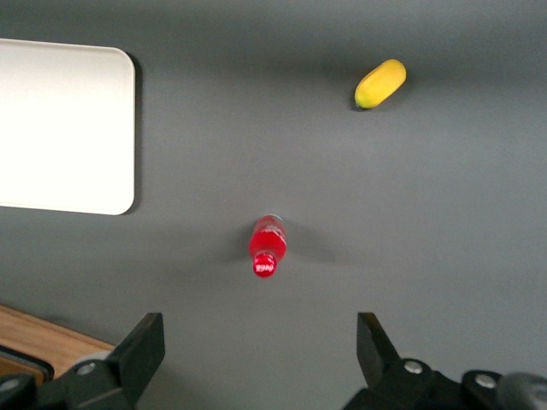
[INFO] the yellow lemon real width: 4.7 centimeters
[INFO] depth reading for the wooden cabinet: 54.9 centimeters
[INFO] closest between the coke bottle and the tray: the coke bottle
